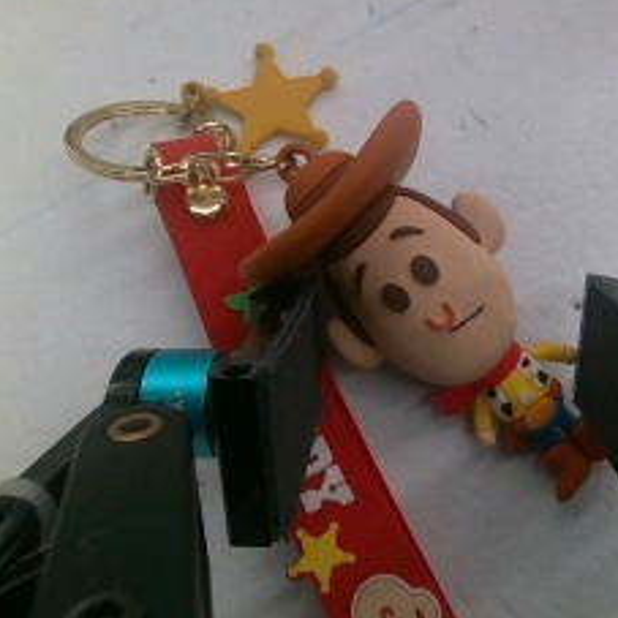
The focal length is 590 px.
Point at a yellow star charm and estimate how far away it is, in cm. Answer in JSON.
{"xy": [265, 104], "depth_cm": 13.0}
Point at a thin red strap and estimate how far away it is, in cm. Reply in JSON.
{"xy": [347, 532], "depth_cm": 9.9}
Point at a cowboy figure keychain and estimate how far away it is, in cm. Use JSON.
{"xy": [434, 309], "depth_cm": 9.9}
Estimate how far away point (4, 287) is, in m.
0.12
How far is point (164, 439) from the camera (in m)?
0.06
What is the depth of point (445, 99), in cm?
13.2
